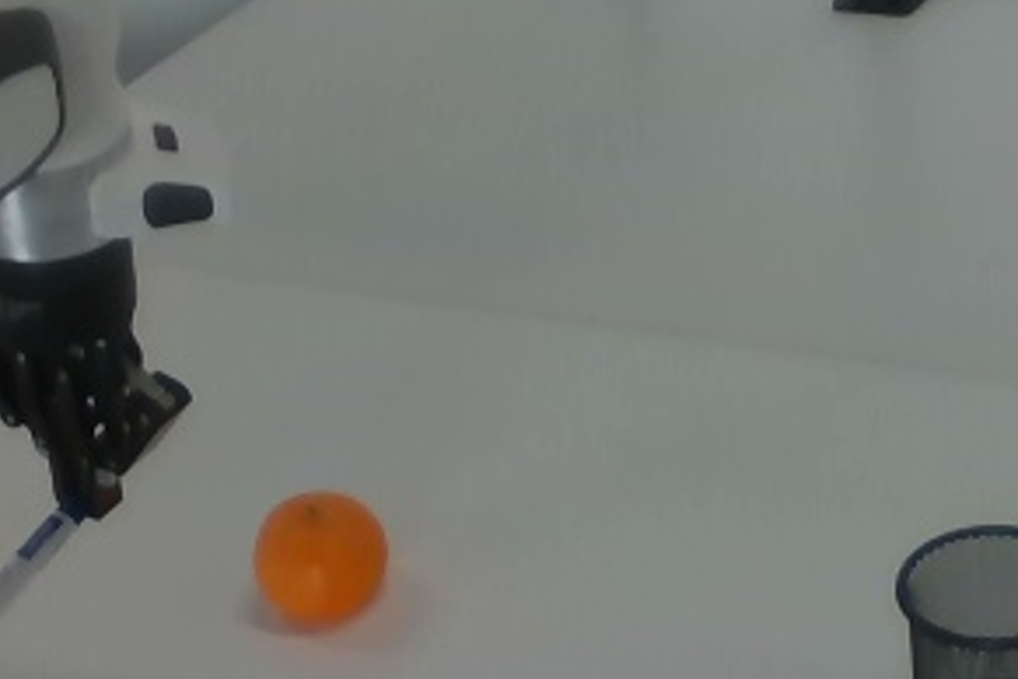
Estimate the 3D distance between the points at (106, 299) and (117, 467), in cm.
9.9
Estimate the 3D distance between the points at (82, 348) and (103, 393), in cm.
2.7
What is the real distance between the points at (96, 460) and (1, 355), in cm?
7.3
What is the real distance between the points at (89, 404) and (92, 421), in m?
0.013
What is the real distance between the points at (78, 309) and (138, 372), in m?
0.051
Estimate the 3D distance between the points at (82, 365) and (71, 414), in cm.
3.0
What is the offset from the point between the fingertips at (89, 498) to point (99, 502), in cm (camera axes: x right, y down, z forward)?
0.9, 0.1, -1.6
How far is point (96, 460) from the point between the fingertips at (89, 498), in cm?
5.0
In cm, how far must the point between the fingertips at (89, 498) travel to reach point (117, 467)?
6.0
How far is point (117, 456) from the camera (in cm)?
104.8
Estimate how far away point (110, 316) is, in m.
1.001
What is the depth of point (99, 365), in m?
1.015
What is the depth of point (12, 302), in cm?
98.0
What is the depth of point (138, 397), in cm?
102.5
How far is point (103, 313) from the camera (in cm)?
99.6
